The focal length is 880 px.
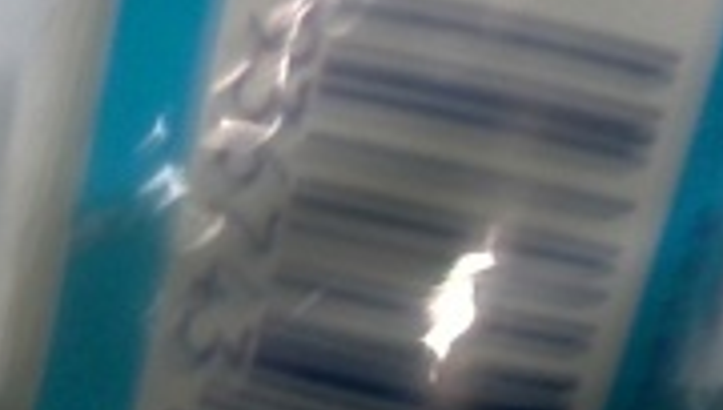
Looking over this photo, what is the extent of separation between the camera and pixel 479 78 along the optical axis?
5.6 centimetres

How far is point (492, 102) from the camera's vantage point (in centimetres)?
5.7

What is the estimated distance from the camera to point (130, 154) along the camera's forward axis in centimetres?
5.4

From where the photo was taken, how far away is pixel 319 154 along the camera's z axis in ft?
0.179

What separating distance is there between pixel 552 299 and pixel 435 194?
10mm

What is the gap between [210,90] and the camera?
54 mm

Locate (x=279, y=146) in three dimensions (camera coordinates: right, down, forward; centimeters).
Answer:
(-0.5, -0.4, 5.4)

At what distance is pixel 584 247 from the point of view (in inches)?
2.34

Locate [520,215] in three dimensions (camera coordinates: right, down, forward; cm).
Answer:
(0.9, 0.1, 5.8)

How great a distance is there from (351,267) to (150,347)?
1.4 centimetres

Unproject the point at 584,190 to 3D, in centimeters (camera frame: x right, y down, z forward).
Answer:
(1.3, -0.1, 5.9)

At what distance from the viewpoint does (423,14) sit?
0.181ft

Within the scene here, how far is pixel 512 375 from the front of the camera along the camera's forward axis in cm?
5.8

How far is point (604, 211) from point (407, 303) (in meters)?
0.014

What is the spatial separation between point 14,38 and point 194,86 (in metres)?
0.065

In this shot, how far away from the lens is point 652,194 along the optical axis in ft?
0.198
